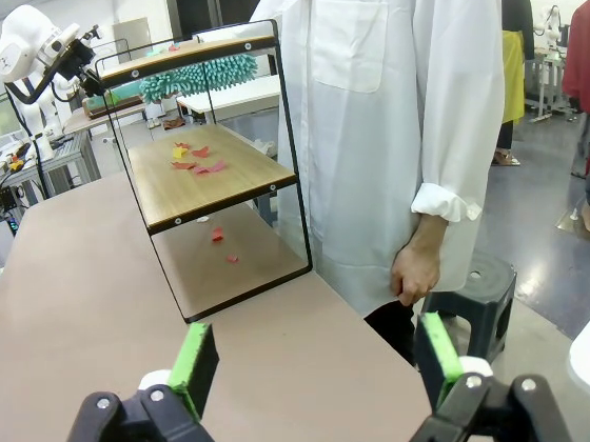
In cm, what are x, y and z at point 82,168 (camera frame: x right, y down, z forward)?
(-142.0, -34.6, 225.4)

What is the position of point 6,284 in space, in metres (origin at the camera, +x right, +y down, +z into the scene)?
(-0.625, 0.139, 0.649)

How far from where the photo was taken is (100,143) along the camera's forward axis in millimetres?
3800

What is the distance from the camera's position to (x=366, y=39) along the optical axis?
491mm

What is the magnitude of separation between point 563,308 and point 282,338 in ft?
4.822

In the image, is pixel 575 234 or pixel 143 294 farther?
pixel 575 234

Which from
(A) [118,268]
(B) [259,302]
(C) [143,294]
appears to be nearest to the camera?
(B) [259,302]

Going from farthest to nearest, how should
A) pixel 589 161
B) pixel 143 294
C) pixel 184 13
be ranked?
pixel 184 13
pixel 589 161
pixel 143 294

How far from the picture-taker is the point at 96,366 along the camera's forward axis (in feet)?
1.471

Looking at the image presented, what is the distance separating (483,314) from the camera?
101.9 centimetres

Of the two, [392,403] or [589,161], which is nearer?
[392,403]

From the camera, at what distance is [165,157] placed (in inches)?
25.93

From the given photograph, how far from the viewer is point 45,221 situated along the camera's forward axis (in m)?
0.896

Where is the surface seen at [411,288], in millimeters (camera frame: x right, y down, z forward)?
(187, 109, 584)

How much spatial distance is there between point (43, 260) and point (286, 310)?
58.4cm

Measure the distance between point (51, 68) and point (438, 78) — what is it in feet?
2.551

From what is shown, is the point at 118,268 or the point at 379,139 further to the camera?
the point at 118,268

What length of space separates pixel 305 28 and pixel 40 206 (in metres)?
0.966

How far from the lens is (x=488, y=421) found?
0.294ft

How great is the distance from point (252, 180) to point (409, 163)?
0.784ft

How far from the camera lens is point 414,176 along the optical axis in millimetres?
571

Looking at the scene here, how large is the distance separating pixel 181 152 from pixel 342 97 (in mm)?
311

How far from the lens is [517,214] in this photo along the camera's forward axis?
1.998 m
